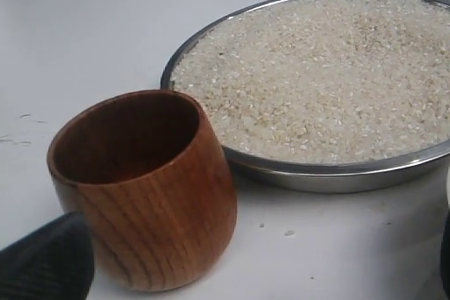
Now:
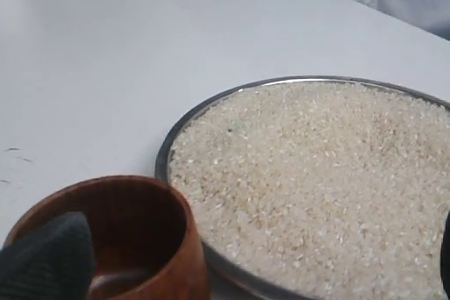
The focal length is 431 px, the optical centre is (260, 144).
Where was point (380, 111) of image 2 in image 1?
[359, 12]
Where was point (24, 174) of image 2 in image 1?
[41, 133]
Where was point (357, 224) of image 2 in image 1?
[352, 108]
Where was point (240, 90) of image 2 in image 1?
[224, 21]
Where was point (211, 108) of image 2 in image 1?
[200, 40]
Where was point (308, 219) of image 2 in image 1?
[307, 111]
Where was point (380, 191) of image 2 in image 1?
[369, 79]
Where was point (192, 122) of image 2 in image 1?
[185, 55]
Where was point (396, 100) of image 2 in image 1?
[373, 1]
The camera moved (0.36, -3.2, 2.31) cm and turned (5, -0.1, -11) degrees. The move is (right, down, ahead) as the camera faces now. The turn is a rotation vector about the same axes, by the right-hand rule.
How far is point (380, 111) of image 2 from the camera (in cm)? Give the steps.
In image 1: (359, 12)
Lens distortion: small
Corrected for the turn = (359, 12) rotated by (-5, 0.1, 11) degrees = (377, 73)
Disparity in y = 73 − 111 = -38 px
Pixels from centre = 73 − 144 = -71 px
Depth = (focal length × move down − pixels from centre × move ahead) ÷ disparity = (431 × (-3.2) − (-71) × 2.31) ÷ (-38) = (-1379.2 − (-164.01)) ÷ (-38) = -1215.19 ÷ (-38) = 32.0 cm
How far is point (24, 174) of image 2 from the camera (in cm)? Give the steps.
In image 1: (41, 133)
Lens distortion: small
Corrected for the turn = (41, 133) rotated by (-5, 0.1, 11) degrees = (45, 129)
Disparity in y = 129 − 174 = -45 px
Pixels from centre = 129 − 144 = -15 px
Depth = (focal length × move down − pixels from centre × move ahead) ÷ disparity = (431 × (-3.2) − (-15) × 2.31) ÷ (-45) = (-1379.2 − (-34.65)) ÷ (-45) = -1344.55 ÷ (-45) = 29.9 cm
